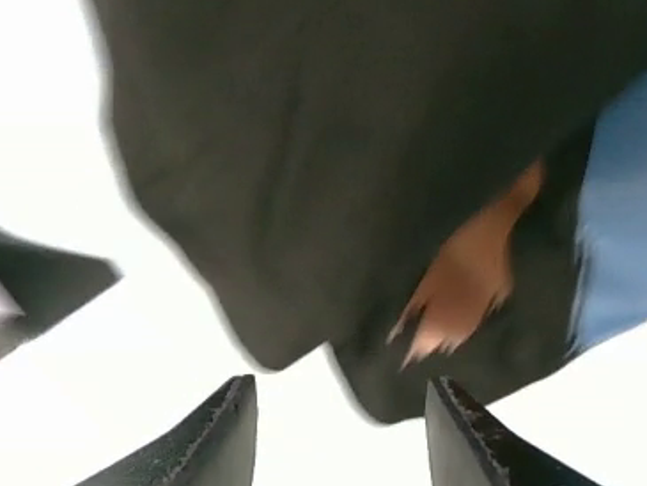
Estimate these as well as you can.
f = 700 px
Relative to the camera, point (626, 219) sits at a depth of 18.5 centimeters.
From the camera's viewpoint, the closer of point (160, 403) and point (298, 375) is point (298, 375).
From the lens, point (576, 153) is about 18.3 centimeters away.
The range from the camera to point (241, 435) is 12.2 centimeters.
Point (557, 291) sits 20.5 centimeters from the camera.
